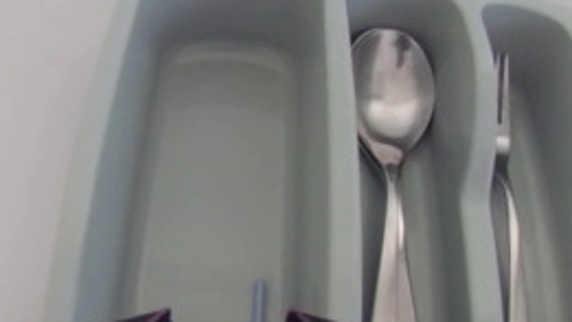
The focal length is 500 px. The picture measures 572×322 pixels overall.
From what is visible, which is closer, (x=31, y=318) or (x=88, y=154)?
(x=88, y=154)

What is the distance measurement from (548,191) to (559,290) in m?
0.05

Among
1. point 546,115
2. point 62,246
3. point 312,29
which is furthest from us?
point 546,115

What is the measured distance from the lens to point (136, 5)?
7.37 inches

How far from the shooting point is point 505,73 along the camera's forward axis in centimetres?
24.3

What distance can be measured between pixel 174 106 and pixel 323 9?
0.271 feet

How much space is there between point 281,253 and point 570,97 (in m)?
0.16

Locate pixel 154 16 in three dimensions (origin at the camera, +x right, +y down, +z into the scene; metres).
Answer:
(-0.057, -0.065, 0.209)

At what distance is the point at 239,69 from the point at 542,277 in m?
0.18

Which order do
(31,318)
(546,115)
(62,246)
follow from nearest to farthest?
(62,246), (31,318), (546,115)

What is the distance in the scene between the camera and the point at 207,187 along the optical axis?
0.689 feet

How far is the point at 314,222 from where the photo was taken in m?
0.17

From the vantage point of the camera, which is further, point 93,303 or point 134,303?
point 134,303

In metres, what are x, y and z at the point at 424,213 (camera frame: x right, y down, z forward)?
(0.061, 0.023, 0.215)

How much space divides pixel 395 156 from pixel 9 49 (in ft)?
0.69

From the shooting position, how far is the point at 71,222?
142 mm

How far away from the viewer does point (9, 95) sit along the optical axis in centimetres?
22.5

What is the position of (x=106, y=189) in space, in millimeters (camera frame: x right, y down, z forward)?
(-60, 9, 160)

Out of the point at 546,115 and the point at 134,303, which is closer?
the point at 134,303

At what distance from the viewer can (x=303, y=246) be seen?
18.7 cm

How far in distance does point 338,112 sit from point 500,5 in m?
0.11

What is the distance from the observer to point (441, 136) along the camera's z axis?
0.22m

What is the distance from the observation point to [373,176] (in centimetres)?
22.1
